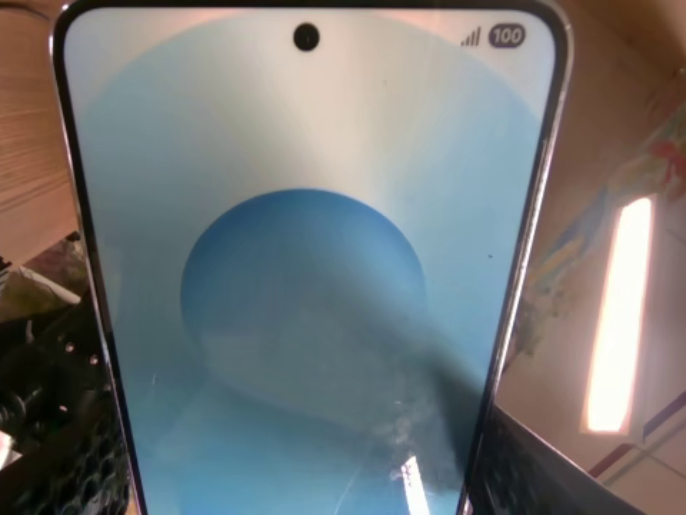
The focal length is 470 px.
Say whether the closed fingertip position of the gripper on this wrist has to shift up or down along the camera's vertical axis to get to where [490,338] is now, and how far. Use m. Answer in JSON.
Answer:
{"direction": "up", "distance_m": 0.021}

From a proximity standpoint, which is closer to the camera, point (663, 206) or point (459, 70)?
point (459, 70)

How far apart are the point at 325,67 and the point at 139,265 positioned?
0.133 ft

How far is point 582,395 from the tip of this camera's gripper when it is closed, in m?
2.51

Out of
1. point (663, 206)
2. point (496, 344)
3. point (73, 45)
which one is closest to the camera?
point (73, 45)

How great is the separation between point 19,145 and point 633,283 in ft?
7.56

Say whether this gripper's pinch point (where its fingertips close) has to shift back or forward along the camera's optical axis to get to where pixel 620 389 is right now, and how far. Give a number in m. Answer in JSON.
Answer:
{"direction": "forward", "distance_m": 1.824}

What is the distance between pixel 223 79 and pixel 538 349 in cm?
292.7

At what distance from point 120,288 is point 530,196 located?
0.210 feet

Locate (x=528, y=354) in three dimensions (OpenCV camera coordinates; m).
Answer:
(1.056, 0.556, 2.762)

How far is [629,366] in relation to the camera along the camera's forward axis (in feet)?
6.34

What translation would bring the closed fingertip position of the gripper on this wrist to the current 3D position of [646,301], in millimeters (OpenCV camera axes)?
(1269, 148, 1944)

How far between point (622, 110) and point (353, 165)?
982 millimetres

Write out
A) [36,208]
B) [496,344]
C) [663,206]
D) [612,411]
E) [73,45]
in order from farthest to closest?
[663,206] → [612,411] → [36,208] → [496,344] → [73,45]

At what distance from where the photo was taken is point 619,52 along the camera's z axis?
0.83m

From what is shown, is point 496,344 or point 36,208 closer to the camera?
point 496,344

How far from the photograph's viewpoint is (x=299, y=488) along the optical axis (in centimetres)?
9.1

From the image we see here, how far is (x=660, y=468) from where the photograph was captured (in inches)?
92.48

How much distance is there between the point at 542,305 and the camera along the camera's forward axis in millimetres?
2795

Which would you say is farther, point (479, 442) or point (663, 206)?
point (663, 206)

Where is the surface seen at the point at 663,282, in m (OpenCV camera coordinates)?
(1.563, 0.123, 2.401)

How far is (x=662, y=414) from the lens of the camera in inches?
86.90

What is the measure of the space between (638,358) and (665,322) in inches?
21.85

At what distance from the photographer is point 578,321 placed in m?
2.54

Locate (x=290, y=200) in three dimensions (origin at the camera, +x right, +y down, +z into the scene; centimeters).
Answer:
(-0.8, -0.8, 6.8)

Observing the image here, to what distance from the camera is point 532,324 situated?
2787 millimetres

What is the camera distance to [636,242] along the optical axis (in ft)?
7.25
